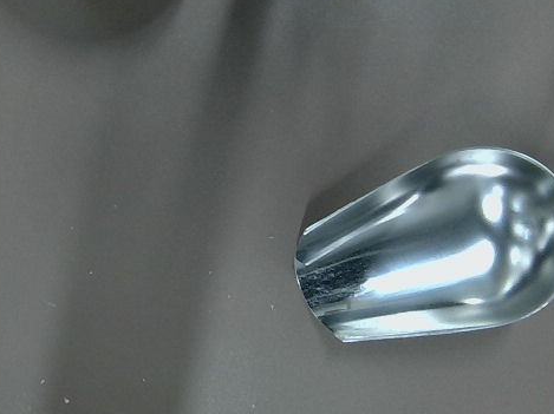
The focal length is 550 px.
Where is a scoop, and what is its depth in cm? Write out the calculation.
Position in the image: (465, 243)
Endpoints: (441, 156), (464, 330)
Span in the image = sqrt((464 - 441)^2 + (330 - 156)^2) = 176 px
Physical span ≈ 10.0 cm
Depth = focal length * physical span / span in the image = 550 * 10.0 / 176 = 31.2 cm
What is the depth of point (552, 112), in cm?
32.3
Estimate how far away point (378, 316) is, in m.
0.321
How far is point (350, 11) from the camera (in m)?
0.327
